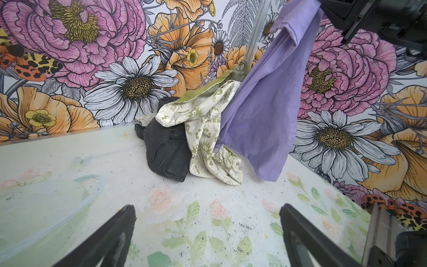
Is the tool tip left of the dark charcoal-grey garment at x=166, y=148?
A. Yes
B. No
B

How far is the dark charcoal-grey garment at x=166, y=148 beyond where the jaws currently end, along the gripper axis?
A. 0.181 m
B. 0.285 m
B

